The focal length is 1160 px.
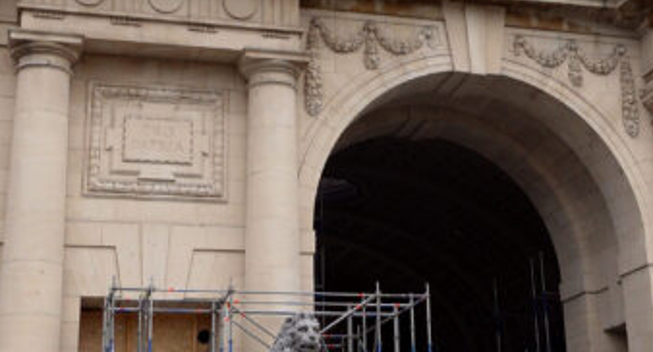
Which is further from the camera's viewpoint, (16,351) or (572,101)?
(572,101)

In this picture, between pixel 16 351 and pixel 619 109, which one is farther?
pixel 619 109

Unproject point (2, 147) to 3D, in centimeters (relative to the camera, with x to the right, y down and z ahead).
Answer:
(-497, -44, 1809)

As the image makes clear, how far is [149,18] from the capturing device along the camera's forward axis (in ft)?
60.3

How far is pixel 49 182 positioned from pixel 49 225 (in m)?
0.64

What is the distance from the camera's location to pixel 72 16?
59.3 feet

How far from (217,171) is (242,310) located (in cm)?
233

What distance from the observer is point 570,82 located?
2076 cm

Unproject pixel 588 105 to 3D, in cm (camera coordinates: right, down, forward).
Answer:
(472, -127, 2074)

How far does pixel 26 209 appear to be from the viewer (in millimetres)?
17083

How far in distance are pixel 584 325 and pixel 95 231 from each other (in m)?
9.60

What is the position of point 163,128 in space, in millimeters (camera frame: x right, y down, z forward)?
(-2594, -761, 18610)

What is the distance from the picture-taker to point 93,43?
1827 cm

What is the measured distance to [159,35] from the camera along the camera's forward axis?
18.4 metres

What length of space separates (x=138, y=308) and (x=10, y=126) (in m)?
3.54

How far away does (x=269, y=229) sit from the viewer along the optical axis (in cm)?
1790

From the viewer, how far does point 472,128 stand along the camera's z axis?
2278 cm

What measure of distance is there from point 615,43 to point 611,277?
4.36 metres

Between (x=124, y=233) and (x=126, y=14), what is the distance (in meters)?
3.42

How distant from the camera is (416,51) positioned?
2012cm

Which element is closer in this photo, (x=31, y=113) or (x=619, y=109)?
(x=31, y=113)
